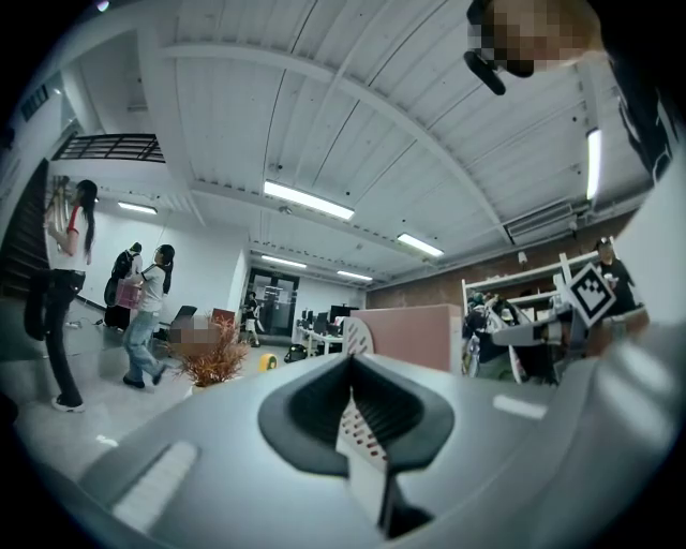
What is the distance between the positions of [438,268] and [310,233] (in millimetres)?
3596

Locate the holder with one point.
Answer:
(413, 335)

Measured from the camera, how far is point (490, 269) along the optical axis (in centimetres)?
320.3

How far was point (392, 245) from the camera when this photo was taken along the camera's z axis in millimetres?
3542

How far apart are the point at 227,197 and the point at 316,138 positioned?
1.737 metres

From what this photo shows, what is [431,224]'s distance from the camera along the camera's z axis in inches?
111.58

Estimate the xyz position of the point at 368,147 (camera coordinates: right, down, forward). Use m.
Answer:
(0.237, -1.458, 1.574)

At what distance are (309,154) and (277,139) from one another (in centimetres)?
42.5

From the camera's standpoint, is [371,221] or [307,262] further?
[307,262]

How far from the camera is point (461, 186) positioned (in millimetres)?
1872

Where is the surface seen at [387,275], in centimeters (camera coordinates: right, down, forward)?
(139.6, 3.5, 554.5)

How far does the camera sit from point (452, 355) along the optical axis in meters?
0.208

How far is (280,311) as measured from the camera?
4.907 meters

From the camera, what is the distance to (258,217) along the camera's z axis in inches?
116.94

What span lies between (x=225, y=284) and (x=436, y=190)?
4.216 m

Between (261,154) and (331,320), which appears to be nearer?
(261,154)

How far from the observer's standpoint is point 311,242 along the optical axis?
12.903ft

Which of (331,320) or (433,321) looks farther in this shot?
(331,320)
